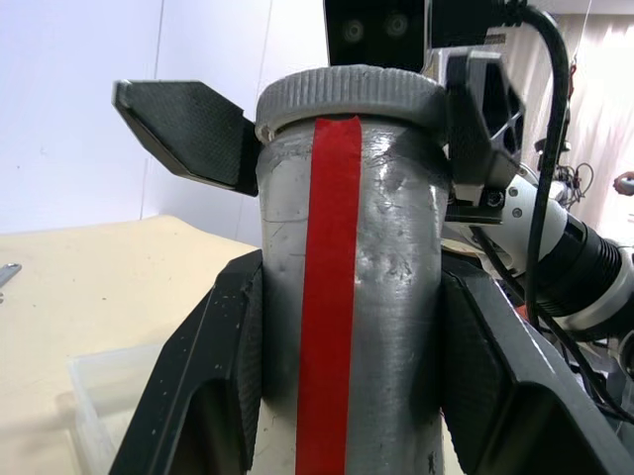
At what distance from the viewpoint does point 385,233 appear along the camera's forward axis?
0.247 feet

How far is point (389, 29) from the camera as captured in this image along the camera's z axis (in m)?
0.149

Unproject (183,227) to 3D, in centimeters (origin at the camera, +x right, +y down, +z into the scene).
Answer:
(-26.6, -2.5, 78.1)

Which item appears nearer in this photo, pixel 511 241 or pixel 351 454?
pixel 351 454

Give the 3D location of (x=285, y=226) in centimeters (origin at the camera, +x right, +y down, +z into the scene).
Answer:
(-0.6, -0.3, 8.0)

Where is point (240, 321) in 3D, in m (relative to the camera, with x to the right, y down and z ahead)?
(-0.013, 0.014, 0.067)

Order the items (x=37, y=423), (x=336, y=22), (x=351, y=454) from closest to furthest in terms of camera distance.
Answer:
(x=351, y=454) → (x=336, y=22) → (x=37, y=423)

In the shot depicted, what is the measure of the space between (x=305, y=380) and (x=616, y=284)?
0.837ft

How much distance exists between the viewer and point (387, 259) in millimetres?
75

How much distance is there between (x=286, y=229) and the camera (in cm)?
8.0

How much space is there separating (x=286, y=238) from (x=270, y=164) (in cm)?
1.8

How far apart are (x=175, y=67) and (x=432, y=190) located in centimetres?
77.2

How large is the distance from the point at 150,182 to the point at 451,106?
0.759 m

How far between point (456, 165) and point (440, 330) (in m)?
0.035

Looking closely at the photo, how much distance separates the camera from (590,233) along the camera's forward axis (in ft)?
0.803

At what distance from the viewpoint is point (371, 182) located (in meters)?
0.076

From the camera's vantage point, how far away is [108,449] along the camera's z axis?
231mm

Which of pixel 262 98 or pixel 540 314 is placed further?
pixel 540 314

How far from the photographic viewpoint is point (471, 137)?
8.2 centimetres

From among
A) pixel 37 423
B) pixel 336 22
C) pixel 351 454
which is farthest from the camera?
pixel 37 423

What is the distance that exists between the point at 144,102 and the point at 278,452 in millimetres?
76

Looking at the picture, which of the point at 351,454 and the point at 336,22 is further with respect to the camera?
the point at 336,22

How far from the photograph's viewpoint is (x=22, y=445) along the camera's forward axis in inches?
8.88
